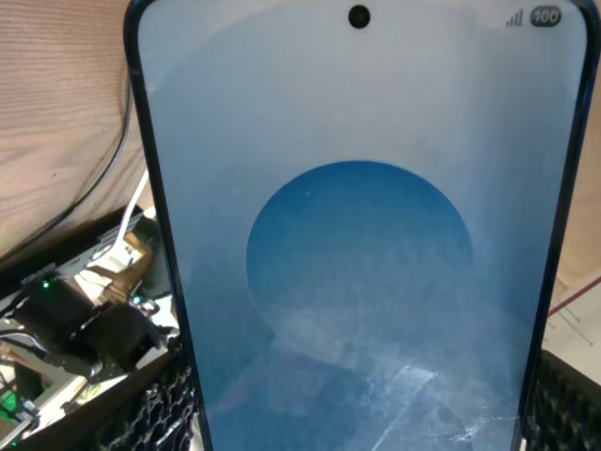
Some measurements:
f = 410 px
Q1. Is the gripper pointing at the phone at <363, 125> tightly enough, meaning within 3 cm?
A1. No

